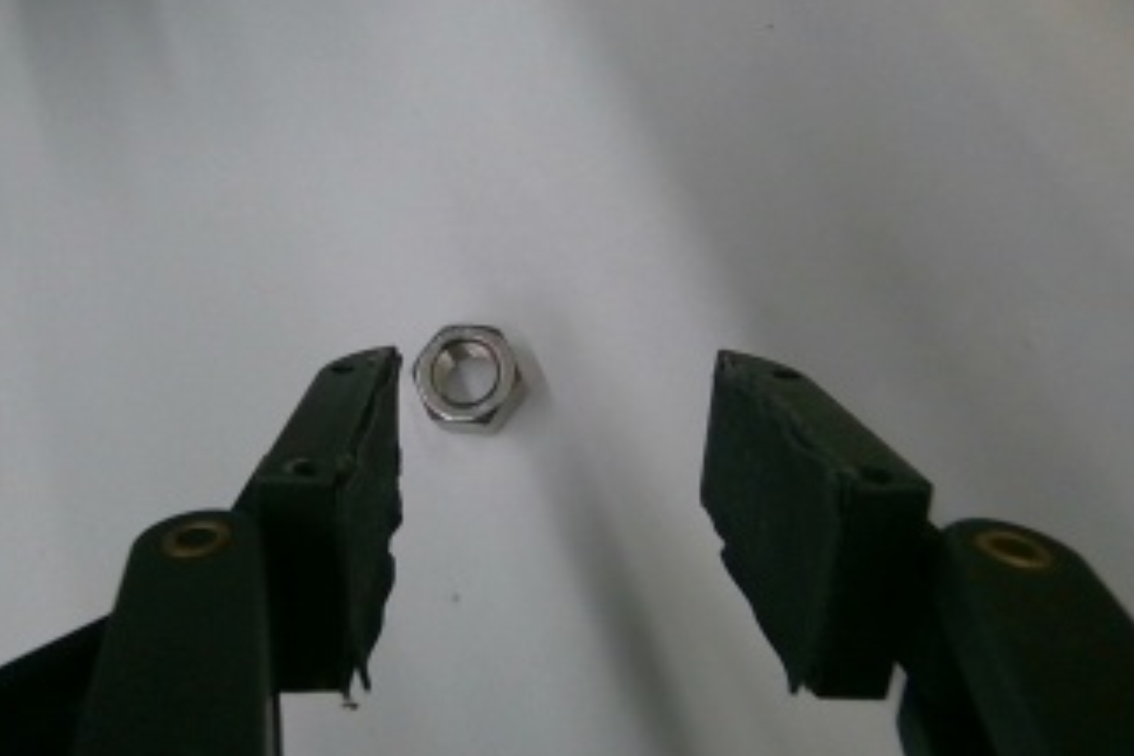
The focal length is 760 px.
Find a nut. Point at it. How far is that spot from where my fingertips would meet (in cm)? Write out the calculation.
Where the fingertips would meet: at (538, 394), depth: about 11.2 cm
Nut: at (467, 411), depth: about 15.6 cm
Ahead = object depth - fingertip depth = 15.6 - 11.2 = 4.4 cm
Right of the fingertips: about -1.1 cm
Down from the fingertips: about 0.6 cm
Straight-line distance = sqrt(ahead^2 + right^2 + down^2) = sqrt(4.4^2 + (-1.1)^2 + 0.6^2) = 4.6 cm
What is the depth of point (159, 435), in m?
0.176
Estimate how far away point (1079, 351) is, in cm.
14.8
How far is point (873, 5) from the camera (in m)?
0.180
